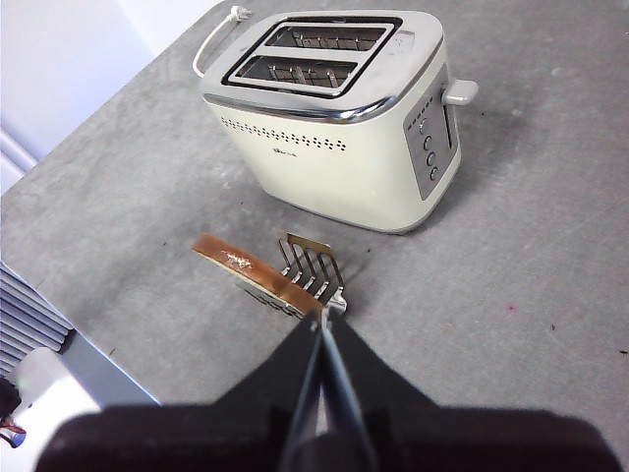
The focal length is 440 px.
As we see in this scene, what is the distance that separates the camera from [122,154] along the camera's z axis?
2.617 feet

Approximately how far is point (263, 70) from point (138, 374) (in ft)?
1.174

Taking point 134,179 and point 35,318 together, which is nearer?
point 134,179

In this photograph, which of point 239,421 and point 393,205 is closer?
point 239,421

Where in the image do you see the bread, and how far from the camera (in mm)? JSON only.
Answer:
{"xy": [247, 268], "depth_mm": 348}

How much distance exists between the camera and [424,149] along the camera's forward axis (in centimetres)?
41.6

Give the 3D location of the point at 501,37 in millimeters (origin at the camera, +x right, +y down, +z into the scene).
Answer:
(256, -282, 637)

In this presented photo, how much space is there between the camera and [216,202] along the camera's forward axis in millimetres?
632

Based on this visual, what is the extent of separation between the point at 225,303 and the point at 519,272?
31.6 cm

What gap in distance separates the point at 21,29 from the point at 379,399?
1566 millimetres

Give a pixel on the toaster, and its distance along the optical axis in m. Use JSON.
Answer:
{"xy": [334, 147], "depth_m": 0.398}

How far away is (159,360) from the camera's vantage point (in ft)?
1.629

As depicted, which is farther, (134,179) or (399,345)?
(134,179)

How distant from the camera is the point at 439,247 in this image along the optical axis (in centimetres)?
46.3

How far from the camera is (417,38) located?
1.266 ft

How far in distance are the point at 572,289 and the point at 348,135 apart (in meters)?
0.240

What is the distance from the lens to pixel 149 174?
2.396 ft

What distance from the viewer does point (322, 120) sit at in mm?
376

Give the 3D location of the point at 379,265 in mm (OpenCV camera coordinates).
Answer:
(62, 34, 475)
